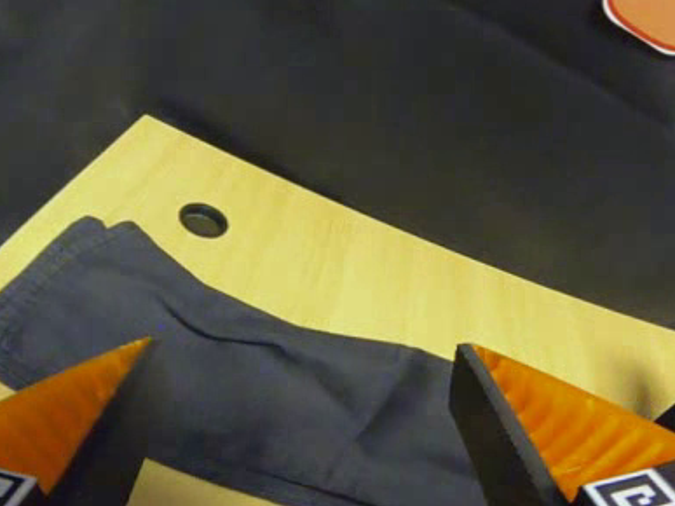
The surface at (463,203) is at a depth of 720 millimetres.
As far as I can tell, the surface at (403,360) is 561 millimetres from the camera.
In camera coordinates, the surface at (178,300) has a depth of 506 millimetres.
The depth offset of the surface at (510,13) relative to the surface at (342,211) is -248 millimetres.
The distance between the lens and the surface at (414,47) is 571 millimetres.
